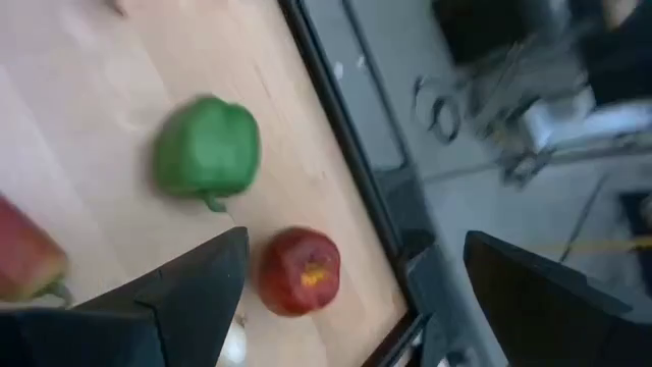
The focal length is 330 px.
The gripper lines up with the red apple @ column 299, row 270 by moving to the left.
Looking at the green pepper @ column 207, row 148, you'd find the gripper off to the right in this shot.
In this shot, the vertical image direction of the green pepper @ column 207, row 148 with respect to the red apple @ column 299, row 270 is up.
